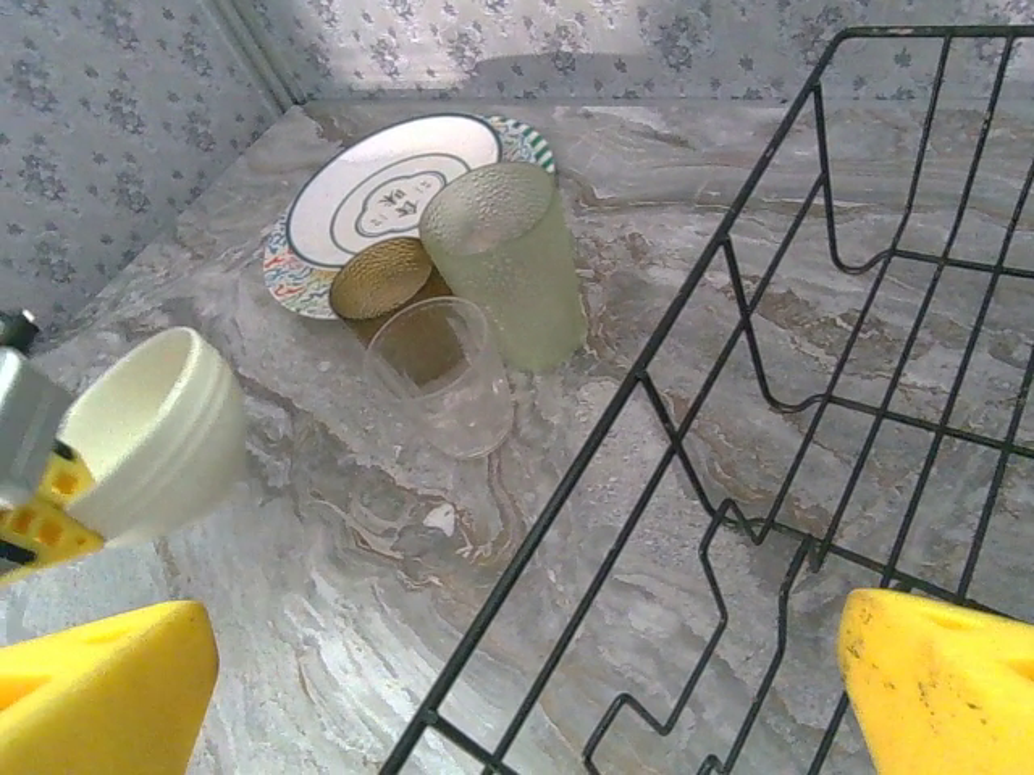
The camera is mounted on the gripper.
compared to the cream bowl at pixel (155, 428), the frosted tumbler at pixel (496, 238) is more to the right in this shot.
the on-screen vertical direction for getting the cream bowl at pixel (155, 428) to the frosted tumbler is up
